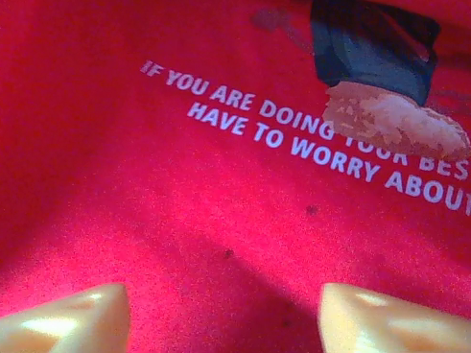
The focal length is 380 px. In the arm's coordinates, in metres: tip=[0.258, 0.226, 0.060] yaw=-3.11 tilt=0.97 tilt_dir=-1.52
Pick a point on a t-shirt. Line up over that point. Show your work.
T-shirt: pixel (83, 207)
Where the gripper would land: (229, 321)
Gap right in the image ≈ -0.059 m
Gap up in the image ≈ 0.044 m
Image right, in the arm's axes = (cos(yaw), sin(yaw)) = (cos(-3.11), sin(-3.11)) = (-1.000, -0.032)
Image up, in the arm's axes = (-sin(yaw), cos(yaw)) = (0.032, -1.000)
Move = gap right × image right + gap up × image up = -0.059 × (-1.000, -0.032) + 0.044 × (0.032, -1.000) = (0.060, -0.042) m
Target = tip + move = (0.258, 0.226) + (0.060, -0.042) = (0.318, 0.184) m
Distance to move = √(0.060² + (-0.042)²) = 0.073 m
Lined up before moving (within 0.02 m)? 0.073 ≥ 0.02, so no
